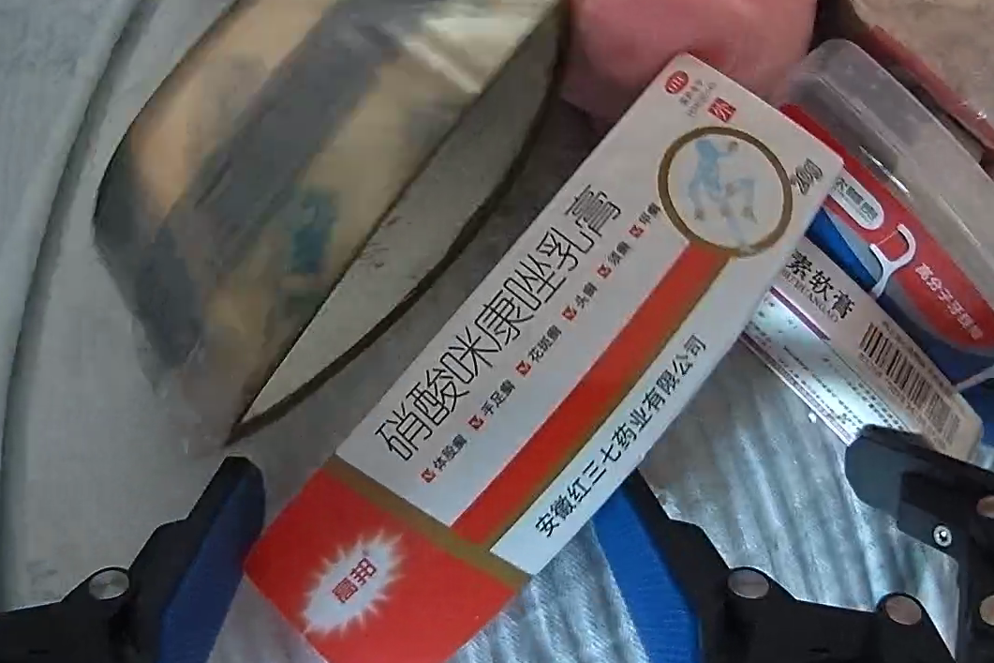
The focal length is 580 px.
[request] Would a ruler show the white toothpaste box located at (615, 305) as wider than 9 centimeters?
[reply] no
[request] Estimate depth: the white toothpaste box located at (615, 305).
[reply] approx. 94 millimeters
